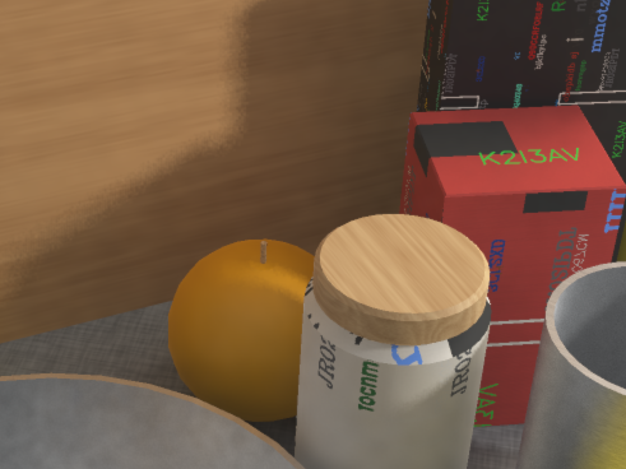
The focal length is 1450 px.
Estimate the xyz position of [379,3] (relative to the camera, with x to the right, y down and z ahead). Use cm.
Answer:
(3.0, -10.6, 66.5)

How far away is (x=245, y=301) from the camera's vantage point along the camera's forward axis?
0.599 meters

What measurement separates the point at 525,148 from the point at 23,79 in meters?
0.211

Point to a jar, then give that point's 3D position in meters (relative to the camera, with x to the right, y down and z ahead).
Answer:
(392, 375), at (0.028, 0.051, 0.522)

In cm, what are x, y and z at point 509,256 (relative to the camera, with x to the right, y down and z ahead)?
(8.0, 0.9, 59.2)

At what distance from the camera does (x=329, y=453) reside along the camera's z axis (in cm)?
55.7

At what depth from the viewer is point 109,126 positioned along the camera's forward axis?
63.6 cm

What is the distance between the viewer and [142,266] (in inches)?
27.12

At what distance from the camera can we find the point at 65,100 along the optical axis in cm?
61.8

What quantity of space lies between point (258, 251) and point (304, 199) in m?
0.096

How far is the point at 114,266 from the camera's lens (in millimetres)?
681

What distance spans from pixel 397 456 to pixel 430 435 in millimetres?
15

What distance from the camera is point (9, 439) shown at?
0.592m

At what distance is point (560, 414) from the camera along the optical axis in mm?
526
